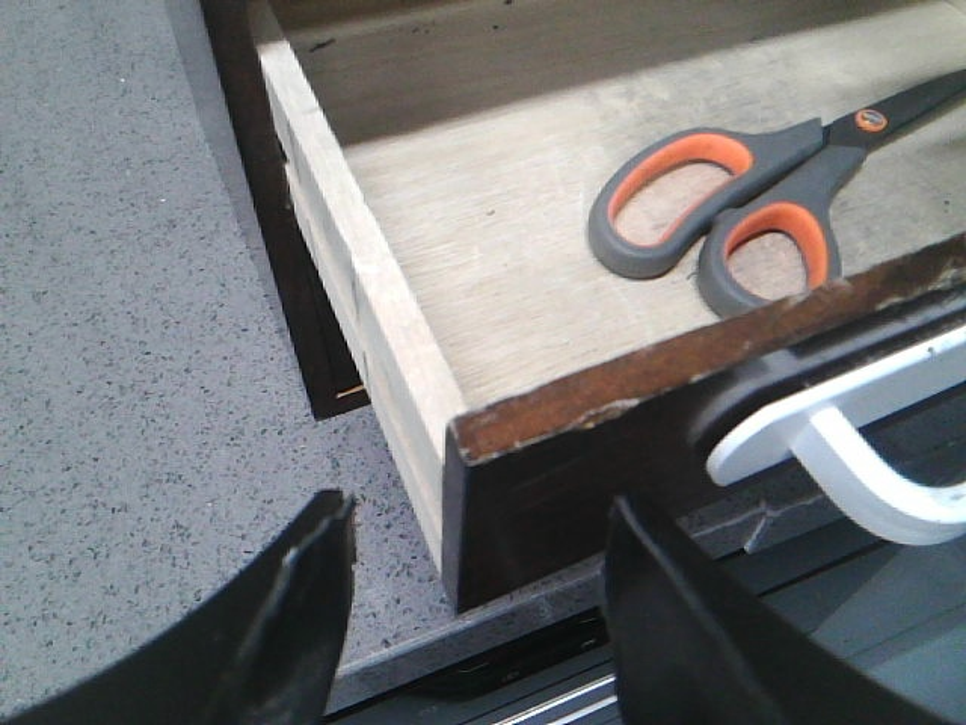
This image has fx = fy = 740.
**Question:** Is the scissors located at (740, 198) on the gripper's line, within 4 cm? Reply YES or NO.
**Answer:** NO.

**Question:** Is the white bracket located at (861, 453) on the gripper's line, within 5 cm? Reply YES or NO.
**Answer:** NO.

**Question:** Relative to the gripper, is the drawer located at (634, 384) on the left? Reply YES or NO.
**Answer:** NO.

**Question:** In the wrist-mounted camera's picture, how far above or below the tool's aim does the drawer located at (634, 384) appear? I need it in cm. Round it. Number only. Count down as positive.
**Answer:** -2

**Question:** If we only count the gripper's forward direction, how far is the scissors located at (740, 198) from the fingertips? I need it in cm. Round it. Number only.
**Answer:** 15

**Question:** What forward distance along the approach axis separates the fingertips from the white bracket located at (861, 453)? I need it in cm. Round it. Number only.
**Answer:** 4

